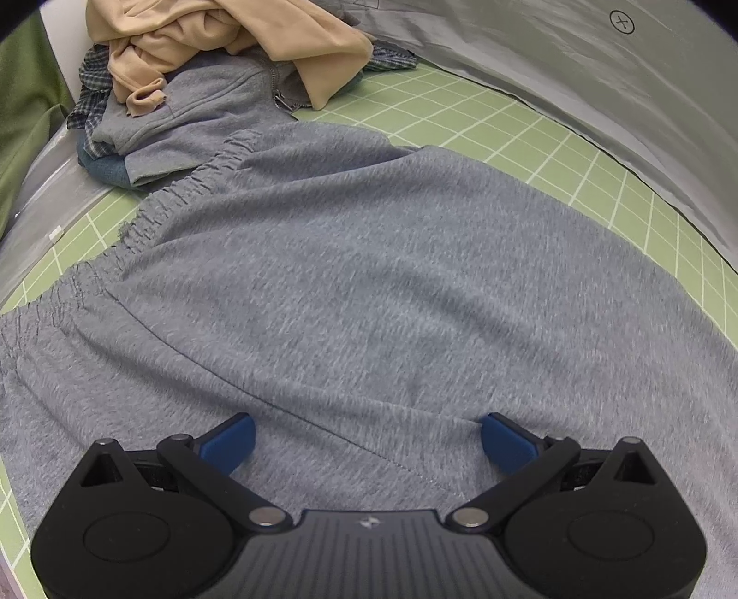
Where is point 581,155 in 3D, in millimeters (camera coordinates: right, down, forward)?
(220, -186, 272)

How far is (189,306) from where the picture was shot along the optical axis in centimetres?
16.0

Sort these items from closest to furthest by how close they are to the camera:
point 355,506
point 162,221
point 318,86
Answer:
point 355,506
point 162,221
point 318,86

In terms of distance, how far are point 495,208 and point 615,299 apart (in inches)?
4.13

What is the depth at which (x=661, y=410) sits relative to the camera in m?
0.147

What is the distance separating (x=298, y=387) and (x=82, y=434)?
0.123m

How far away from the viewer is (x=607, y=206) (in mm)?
236

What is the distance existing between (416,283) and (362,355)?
45mm

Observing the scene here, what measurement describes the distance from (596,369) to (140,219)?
0.974 feet

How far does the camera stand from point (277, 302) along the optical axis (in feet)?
0.527

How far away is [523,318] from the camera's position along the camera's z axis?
0.561 ft

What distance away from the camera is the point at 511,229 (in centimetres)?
20.8

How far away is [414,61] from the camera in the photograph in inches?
13.43

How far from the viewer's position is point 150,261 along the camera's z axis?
16.8 centimetres

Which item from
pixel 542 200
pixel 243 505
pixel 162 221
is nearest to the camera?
pixel 243 505

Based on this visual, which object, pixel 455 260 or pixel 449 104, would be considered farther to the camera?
pixel 449 104

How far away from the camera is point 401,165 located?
207mm

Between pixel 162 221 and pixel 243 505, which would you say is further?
pixel 162 221

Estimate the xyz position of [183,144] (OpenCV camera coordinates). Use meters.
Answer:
(-0.154, -0.158, 0.223)

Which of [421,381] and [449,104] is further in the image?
[449,104]

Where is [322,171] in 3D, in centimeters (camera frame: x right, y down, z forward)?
(-3.1, -11.0, 21.1)

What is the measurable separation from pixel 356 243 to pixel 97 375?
163 millimetres

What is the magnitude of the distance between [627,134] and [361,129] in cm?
31.7
